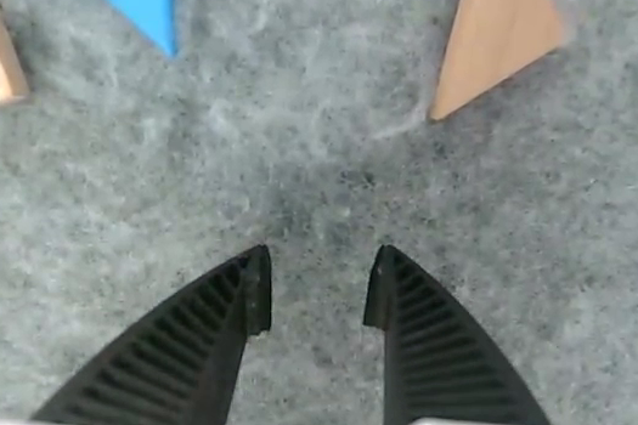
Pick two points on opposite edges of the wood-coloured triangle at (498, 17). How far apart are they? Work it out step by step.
True span ≈ 2.5 cm
Endpoints: (457, 6), (566, 36)
Apparent span = √((566 − 457)² + (36 − 6)²) = 113 px
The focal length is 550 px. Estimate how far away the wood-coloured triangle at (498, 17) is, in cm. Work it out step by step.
Distance = focal length × true span ÷ apparent span = 550 × 2.5 ÷ 113 = 12.2 cm
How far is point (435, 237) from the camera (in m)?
0.139
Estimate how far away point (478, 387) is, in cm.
8.5
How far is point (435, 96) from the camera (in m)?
0.130
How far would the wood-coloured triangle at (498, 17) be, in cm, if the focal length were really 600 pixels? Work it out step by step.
Distance = focal length × true span ÷ apparent span = 600 × 2.5 ÷ 113 = 13.3 cm
